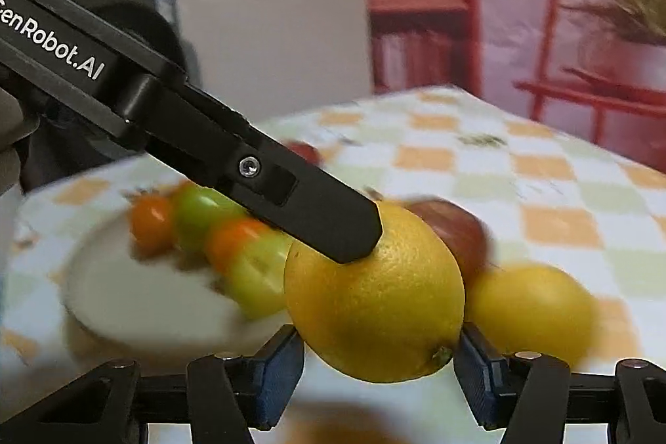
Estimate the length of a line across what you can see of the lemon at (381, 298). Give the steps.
Physical size ≈ 4.7 cm
Edges: (302, 337), (456, 263)
Size in the image = √((456 − 302)² + (337 − 263)²) = 171 px
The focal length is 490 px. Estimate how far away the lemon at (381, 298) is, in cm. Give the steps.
Depth = focal length × physical size / size in the image = 490 × 4.7 / 171 = 13.5 cm
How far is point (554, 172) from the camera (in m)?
0.415
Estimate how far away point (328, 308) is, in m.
0.125
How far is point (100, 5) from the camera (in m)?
0.924
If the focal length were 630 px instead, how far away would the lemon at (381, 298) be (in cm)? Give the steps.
Depth = focal length × physical size / size in the image = 630 × 4.7 / 171 = 17.3 cm
